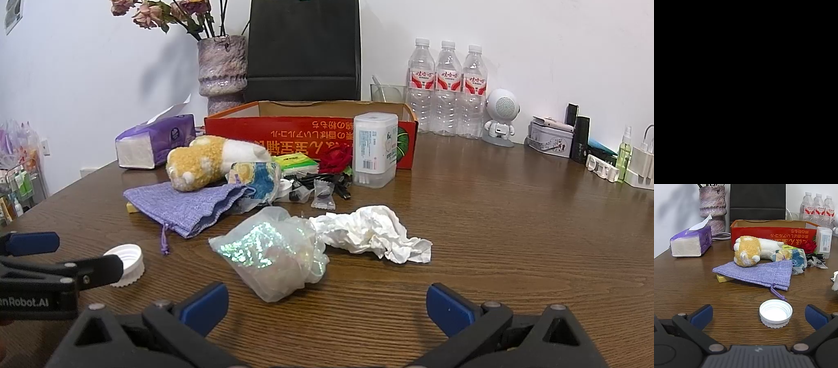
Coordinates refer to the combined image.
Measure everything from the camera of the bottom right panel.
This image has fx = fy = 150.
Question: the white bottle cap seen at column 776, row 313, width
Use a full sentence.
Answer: From the image, the width of the white bottle cap seen at column 776, row 313 is estimated at 4.0 centimetres.

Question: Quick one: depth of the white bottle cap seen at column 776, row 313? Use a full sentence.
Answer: Relative to the camera, the white bottle cap seen at column 776, row 313 sits at a depth of 17.1 centimetres.

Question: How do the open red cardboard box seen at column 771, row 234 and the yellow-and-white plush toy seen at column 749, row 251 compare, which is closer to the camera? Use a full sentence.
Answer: Between the open red cardboard box seen at column 771, row 234 and the yellow-and-white plush toy seen at column 749, row 251, the one closer to the camera is the yellow-and-white plush toy.

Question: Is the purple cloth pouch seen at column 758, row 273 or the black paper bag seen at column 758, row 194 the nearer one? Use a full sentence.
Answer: Of the purple cloth pouch seen at column 758, row 273 and the black paper bag seen at column 758, row 194, the camera is closer to the purple cloth pouch.

